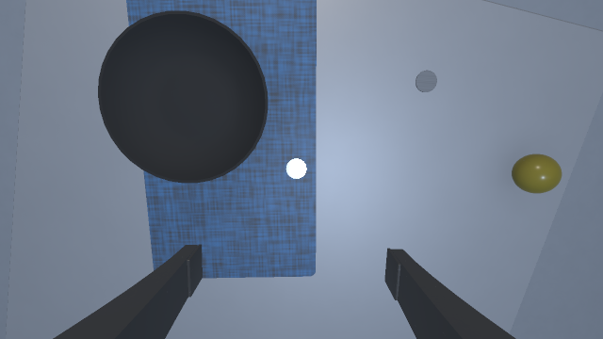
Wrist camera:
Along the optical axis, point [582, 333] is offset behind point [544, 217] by 105 centimeters.
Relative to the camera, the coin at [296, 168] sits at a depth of 36 centimeters.
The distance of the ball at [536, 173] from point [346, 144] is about 21 centimeters.
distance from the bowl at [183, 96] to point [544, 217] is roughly 47 centimeters
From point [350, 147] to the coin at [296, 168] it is 7 centimeters.
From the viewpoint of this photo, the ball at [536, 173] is 33 centimeters away.
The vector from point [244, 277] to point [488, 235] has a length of 32 centimeters.
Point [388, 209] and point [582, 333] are 178 centimeters apart.
